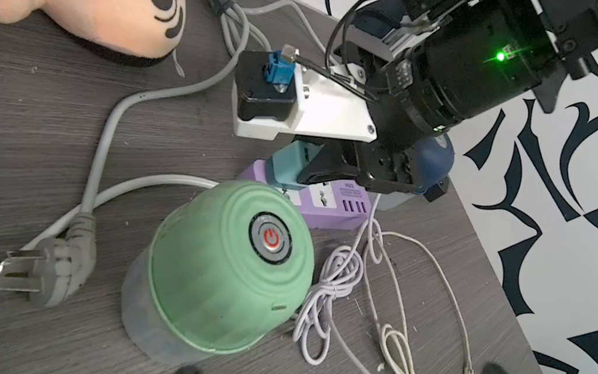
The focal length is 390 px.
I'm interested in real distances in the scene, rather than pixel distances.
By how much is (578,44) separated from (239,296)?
198 mm

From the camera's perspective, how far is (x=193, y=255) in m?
0.203

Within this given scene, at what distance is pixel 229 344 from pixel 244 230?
2.38 inches

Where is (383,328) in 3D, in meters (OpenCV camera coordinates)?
(0.088, 0.133, 0.400)

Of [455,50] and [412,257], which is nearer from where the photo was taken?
[455,50]

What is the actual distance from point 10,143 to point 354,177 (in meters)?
0.226

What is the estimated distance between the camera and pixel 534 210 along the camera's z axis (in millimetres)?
680

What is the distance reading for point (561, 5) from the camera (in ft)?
0.543

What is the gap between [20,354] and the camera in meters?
0.226

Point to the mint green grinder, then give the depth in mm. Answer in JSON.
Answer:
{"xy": [229, 272], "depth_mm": 197}

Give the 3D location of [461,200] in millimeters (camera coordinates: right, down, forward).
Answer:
(335, 25, 775)

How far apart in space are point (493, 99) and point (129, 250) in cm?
25.6

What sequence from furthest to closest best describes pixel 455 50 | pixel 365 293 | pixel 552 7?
1. pixel 365 293
2. pixel 455 50
3. pixel 552 7

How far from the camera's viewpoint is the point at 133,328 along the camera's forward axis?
9.90 inches

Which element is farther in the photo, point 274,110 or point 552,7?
point 274,110

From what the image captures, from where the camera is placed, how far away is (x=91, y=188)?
27.9 cm

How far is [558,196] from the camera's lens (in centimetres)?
65.3

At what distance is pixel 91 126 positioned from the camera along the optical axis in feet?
1.006
